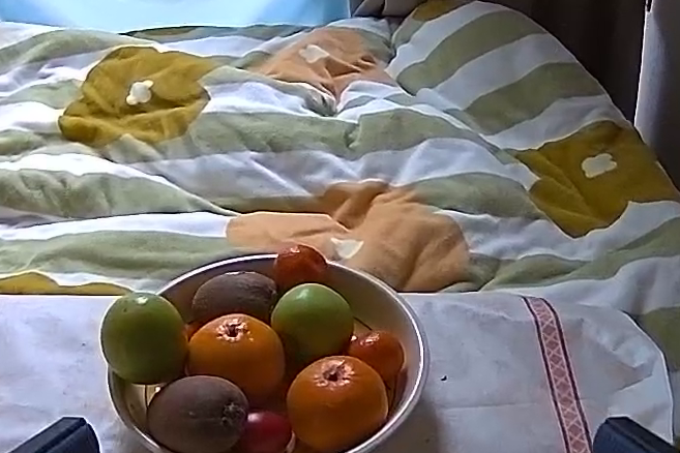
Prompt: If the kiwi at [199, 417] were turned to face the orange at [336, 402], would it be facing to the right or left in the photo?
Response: right

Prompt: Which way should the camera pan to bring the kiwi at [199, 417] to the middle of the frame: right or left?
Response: left

